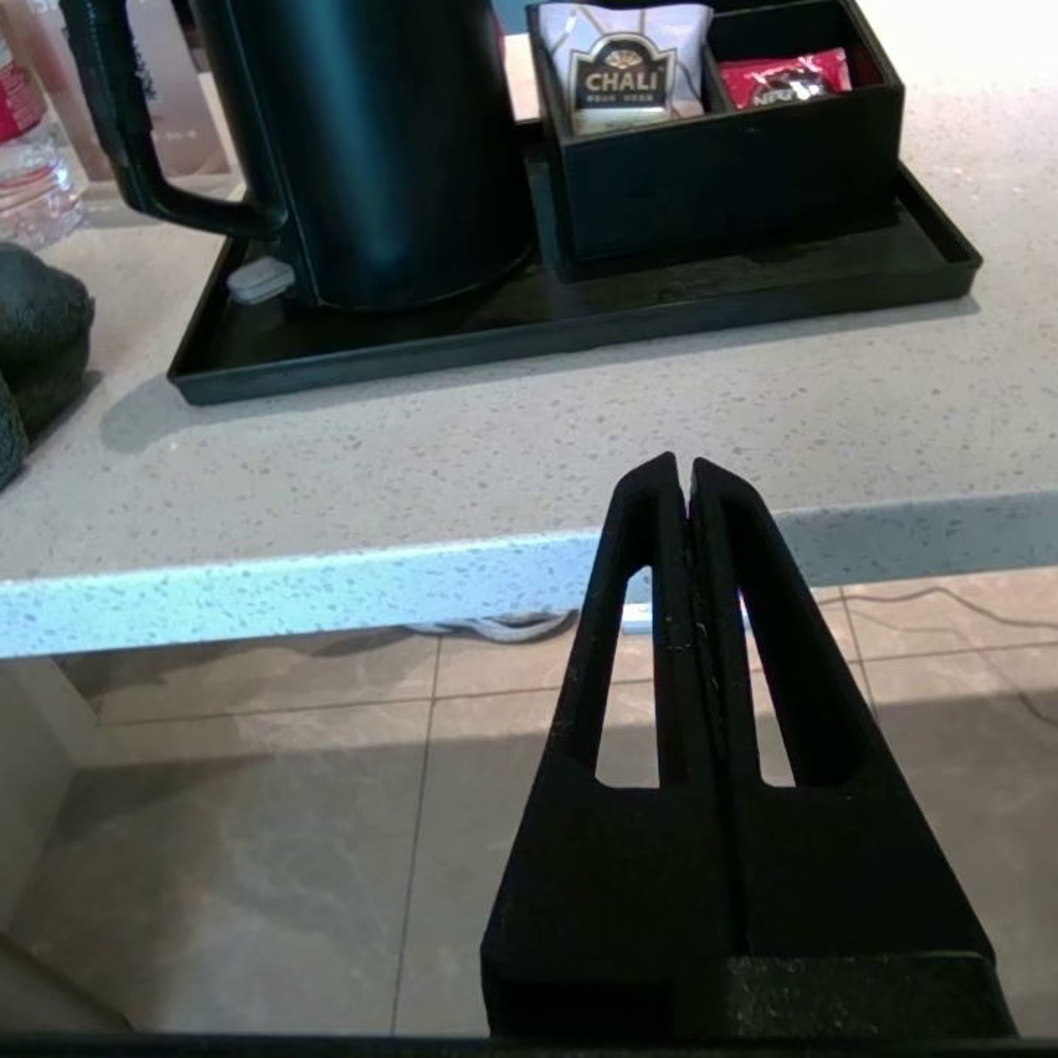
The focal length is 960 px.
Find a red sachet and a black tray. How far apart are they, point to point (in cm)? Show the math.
Red sachet: at (748, 75), depth ≈ 50.7 cm
Black tray: at (885, 259), depth ≈ 46.0 cm
Gap across the image ≈ 12.5 cm
Depth gap = 50.7 - 46.0 = 4.7 cm
Straight-line distance = sqrt(gap across the image^2 + depth gap^2) = sqrt(12.5^2 + 4.7^2) = 13.4 cm
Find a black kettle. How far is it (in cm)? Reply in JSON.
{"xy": [362, 85], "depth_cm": 40.5}
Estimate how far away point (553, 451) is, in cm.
38.3
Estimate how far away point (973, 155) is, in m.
0.54
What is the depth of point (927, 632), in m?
1.41
